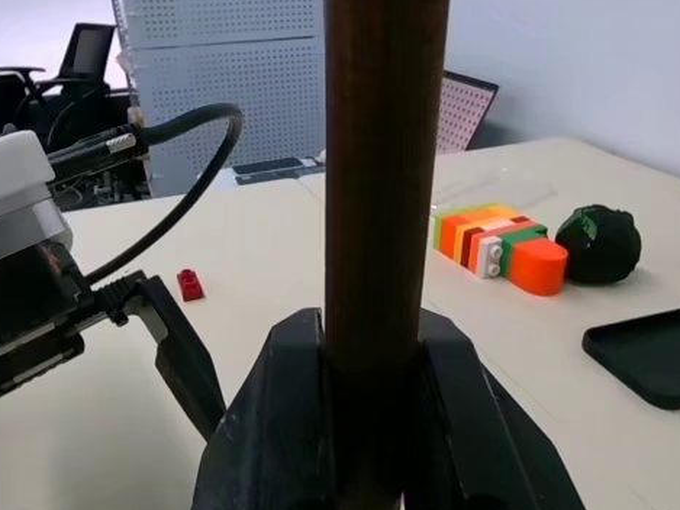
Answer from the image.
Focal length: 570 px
Between the point at (x=482, y=181) and the point at (x=592, y=209), what's closest to the camera?

The point at (x=592, y=209), I think.

Estimate the camera's range to the point at (x=528, y=458). Answer in mm.

64 mm, roughly.

Tell me how much more distant the point at (x=638, y=225) is than the point at (x=22, y=235). Answer in mm.

Around 422 mm, I think.

